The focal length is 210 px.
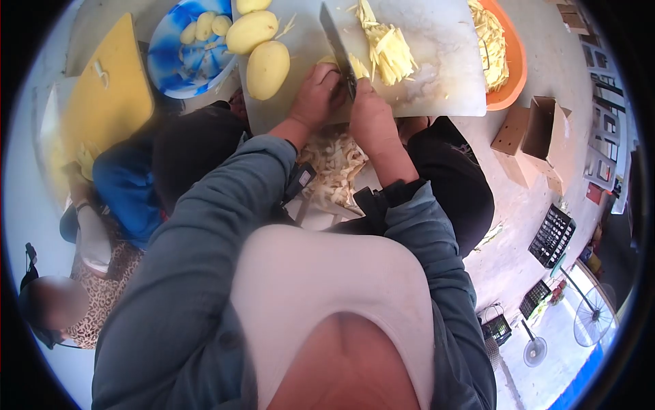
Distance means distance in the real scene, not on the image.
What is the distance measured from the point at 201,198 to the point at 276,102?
0.875 feet

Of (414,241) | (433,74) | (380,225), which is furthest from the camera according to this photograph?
(433,74)

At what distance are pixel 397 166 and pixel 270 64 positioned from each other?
25.9cm

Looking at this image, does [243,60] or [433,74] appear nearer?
[243,60]

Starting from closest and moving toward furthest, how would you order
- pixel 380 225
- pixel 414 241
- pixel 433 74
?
pixel 414 241, pixel 380 225, pixel 433 74

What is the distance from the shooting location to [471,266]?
102.4cm

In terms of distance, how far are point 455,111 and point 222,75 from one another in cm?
60.2

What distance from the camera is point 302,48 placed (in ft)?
1.05

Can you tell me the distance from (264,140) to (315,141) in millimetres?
347

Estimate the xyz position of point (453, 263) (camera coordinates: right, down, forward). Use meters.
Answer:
(0.179, 0.089, 0.241)

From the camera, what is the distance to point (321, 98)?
31.3cm

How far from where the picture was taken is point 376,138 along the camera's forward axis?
0.894 feet

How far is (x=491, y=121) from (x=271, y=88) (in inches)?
35.04

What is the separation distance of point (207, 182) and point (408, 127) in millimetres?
614

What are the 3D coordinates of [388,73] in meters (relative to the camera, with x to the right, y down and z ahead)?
(0.123, -0.242, 0.337)

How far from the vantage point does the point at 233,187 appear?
209mm

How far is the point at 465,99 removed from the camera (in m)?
0.36

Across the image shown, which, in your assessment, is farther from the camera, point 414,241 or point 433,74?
point 433,74

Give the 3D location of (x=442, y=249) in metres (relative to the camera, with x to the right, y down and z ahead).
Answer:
(0.161, 0.068, 0.247)

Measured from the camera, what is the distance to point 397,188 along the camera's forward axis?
277 millimetres

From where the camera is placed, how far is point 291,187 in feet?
1.03

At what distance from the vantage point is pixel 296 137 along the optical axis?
12.57 inches
